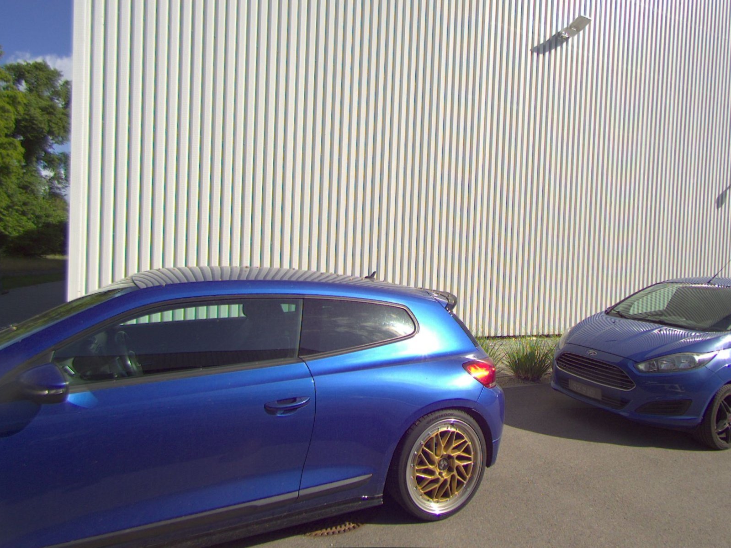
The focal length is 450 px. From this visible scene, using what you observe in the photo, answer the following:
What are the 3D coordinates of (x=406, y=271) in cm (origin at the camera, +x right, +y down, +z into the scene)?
(73, -4, 783)

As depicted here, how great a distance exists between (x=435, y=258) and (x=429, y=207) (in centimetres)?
88

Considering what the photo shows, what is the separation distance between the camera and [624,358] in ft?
13.0

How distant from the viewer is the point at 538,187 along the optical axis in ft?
29.2

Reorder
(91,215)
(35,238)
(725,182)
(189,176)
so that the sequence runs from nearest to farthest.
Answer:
(91,215), (189,176), (725,182), (35,238)

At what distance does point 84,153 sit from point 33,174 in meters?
58.3

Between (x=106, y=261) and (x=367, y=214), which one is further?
(x=367, y=214)

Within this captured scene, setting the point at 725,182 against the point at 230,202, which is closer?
the point at 230,202

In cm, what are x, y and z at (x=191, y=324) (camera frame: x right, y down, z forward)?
(-87, 24, 230)

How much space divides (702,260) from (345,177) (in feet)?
31.6

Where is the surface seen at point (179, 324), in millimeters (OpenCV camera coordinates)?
(-935, 246, 2312)

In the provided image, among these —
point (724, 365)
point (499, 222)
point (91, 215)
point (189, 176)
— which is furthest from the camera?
point (499, 222)

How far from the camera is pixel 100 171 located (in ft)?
19.7

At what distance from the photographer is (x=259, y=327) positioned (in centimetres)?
247

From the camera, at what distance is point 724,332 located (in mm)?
3945

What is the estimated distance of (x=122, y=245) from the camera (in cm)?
619

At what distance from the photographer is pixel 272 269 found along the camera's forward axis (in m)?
6.96

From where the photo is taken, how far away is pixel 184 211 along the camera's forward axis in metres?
6.51

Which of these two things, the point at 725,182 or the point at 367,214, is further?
the point at 725,182

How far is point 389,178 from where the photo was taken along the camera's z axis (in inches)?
303

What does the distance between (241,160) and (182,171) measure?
2.70 feet

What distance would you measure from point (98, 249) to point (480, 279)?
20.2 feet

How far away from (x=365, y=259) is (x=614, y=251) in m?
6.01
